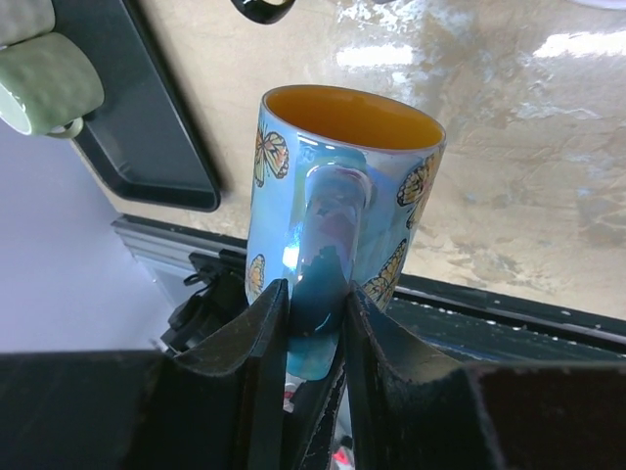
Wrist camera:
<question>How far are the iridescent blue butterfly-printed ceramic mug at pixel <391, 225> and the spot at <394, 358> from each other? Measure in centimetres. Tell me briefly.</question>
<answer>About 8.6 centimeters.</answer>
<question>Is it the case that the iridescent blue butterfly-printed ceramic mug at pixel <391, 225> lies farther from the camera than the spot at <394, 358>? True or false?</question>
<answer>True.</answer>
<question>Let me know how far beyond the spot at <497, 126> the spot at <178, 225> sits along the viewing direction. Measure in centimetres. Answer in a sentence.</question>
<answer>The spot at <178, 225> sits 32.7 centimeters further back.</answer>
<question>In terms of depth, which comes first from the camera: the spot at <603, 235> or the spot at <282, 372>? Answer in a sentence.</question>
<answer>I'd say the spot at <282, 372>.</answer>
